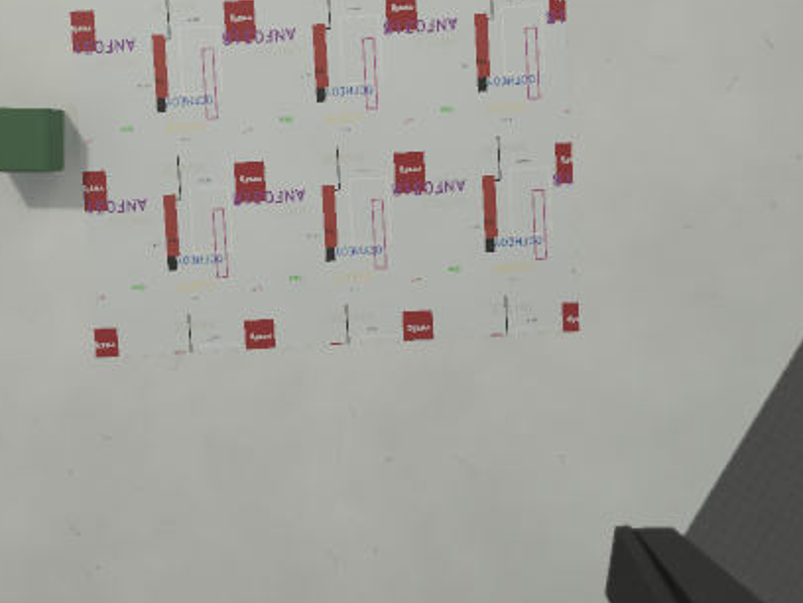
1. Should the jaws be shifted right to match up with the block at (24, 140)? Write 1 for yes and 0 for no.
0
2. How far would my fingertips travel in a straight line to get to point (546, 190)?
Something like 29.5 cm.
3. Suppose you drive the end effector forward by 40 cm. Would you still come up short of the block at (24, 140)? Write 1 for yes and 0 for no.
0
